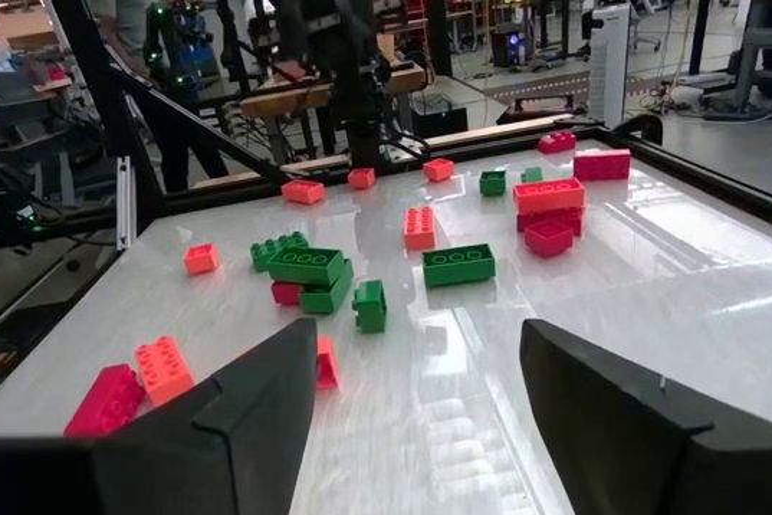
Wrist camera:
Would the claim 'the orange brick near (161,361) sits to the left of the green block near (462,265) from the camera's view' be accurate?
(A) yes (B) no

A

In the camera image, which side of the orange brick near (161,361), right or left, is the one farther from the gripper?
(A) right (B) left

B

